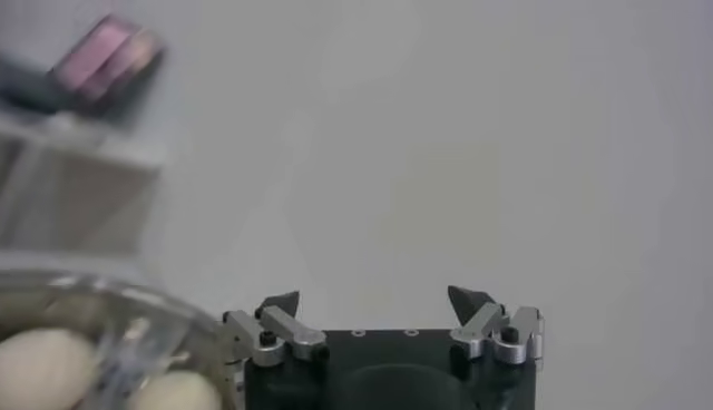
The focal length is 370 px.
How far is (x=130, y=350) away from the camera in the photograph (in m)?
0.358

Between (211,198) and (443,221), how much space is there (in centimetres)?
49.4

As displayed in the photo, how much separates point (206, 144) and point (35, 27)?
80.9 cm

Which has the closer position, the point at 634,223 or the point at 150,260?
the point at 634,223

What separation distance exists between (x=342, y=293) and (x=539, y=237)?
0.291 metres

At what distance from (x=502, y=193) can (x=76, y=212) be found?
3.685ft

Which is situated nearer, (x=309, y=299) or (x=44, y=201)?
(x=309, y=299)

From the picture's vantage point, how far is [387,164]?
58.0 centimetres

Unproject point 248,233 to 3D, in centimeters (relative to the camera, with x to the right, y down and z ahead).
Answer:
(-20.9, 4.5, 69.2)

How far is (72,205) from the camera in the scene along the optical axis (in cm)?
104.5

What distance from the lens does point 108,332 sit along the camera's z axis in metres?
0.359

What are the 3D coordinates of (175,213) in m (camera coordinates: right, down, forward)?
(-0.408, 0.009, 0.811)

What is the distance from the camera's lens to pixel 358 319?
549 millimetres

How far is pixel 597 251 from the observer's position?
0.421 m

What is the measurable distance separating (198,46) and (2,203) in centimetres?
80.6

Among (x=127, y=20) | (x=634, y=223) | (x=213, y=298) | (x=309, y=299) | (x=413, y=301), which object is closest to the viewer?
(x=634, y=223)

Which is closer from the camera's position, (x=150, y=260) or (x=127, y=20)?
(x=150, y=260)

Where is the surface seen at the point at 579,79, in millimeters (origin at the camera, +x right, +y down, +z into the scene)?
(283, -167, 472)

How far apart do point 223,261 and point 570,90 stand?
0.637 metres

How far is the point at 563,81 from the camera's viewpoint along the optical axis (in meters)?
0.479

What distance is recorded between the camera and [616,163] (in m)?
0.433

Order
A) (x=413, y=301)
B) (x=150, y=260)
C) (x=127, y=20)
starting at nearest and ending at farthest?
(x=413, y=301) < (x=150, y=260) < (x=127, y=20)

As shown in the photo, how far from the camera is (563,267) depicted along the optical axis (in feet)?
1.423
